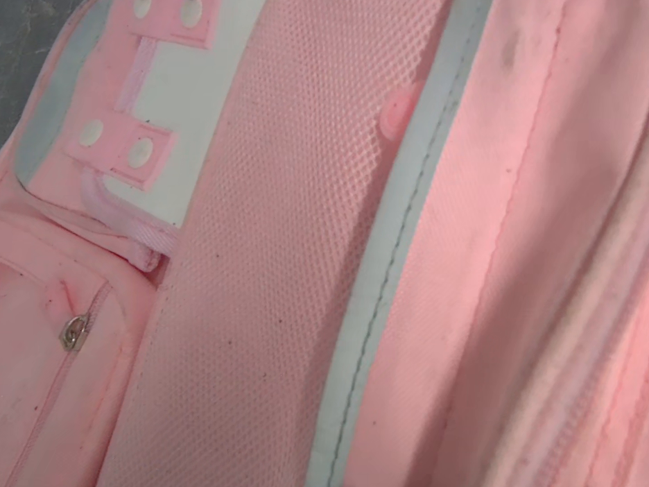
Does pixel (538,442) appear closer to the camera than pixel (74,413) in this picture? Write 1 for yes and 0 for no.
1
Does pixel (118,288) appear closer to the camera than pixel (317,186) in this picture? Write 1 for yes and 0 for no.
0
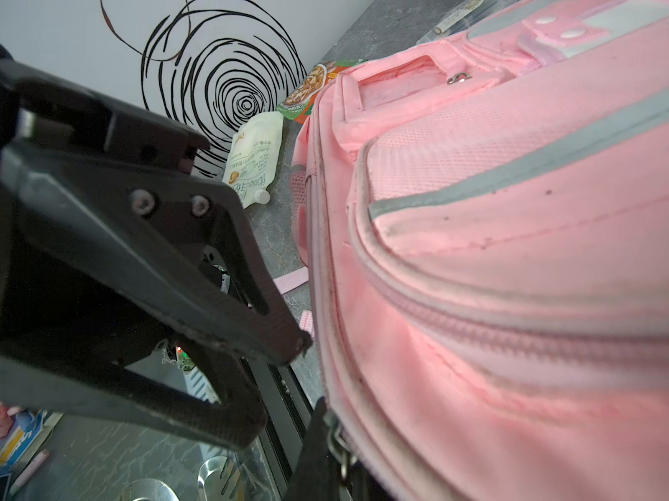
Does pixel (161,105) appear closer to the camera than pixel (172,178) in this picture? Write 1 for yes and 0 for no.
0
Does pixel (351,482) appear closer to the camera than pixel (13,400) in this picture? Write 1 for yes and 0 for no.
1
